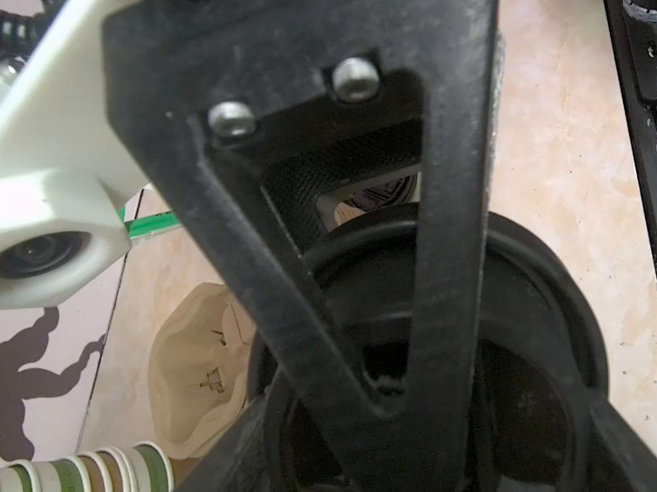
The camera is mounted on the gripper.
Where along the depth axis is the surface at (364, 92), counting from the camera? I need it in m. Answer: That's 0.060 meters.
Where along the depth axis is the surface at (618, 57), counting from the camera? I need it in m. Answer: That's 0.291 meters.
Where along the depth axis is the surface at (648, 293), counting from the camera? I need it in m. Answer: That's 0.256 meters.
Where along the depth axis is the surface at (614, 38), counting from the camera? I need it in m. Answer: That's 0.297 meters.
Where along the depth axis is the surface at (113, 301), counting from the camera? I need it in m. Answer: That's 0.746 meters.
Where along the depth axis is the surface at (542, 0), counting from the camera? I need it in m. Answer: That's 0.348 meters.
